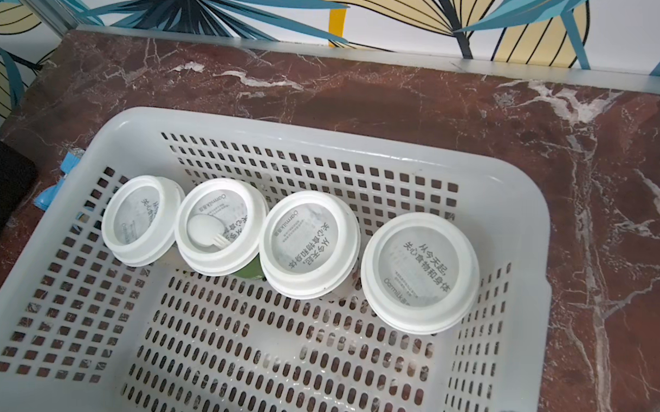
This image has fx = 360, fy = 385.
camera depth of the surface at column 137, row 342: 0.340 m
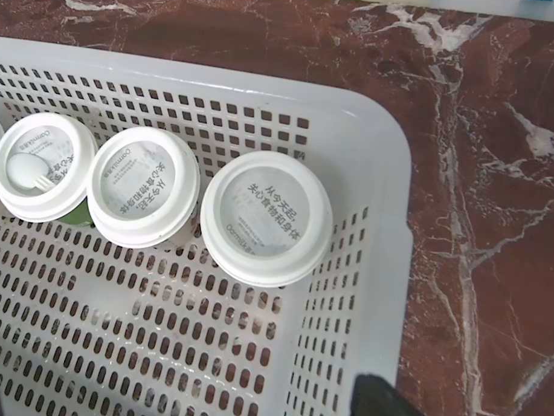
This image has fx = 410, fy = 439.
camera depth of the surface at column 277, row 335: 0.288 m
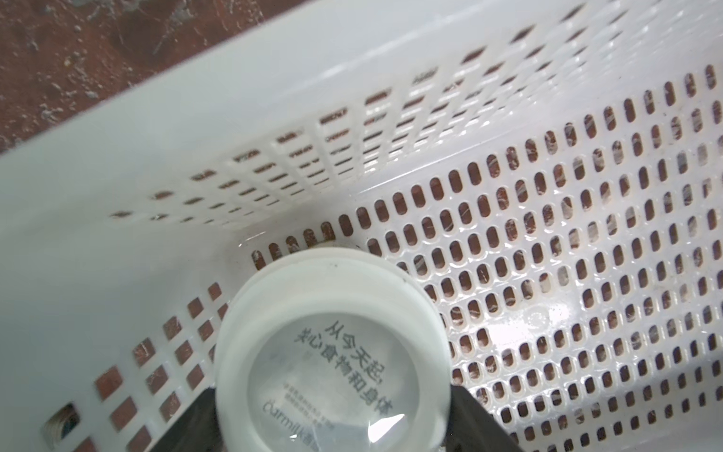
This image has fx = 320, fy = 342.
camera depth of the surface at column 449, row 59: 0.065 m
